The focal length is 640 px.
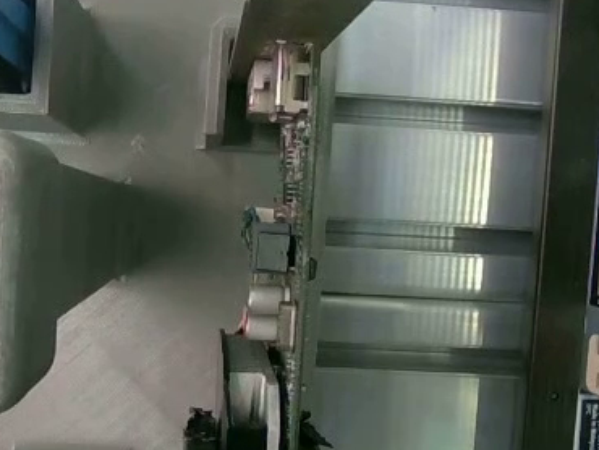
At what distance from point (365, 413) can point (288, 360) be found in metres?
0.095

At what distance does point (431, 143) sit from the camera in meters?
0.215

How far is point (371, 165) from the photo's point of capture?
21.2 centimetres

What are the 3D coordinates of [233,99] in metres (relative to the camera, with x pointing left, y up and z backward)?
(0.017, 0.033, -0.167)

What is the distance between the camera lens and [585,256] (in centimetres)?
20.4

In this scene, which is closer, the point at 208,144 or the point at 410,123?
the point at 208,144

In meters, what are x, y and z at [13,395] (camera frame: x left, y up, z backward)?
(0.028, -0.017, -0.060)

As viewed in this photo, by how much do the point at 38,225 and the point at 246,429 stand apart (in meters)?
0.073

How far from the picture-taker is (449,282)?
21.6cm

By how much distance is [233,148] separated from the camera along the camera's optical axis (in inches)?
7.65

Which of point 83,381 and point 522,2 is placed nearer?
point 83,381

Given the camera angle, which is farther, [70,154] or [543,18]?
[543,18]

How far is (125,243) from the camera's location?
195mm

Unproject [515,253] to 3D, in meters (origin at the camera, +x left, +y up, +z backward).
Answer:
(-0.070, -0.009, -0.219)

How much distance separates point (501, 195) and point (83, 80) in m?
0.137

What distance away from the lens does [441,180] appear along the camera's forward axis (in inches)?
8.47

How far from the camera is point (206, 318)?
0.200 m

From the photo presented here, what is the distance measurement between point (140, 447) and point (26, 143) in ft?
0.524

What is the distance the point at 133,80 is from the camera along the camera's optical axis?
195 mm

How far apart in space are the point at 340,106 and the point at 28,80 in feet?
0.323
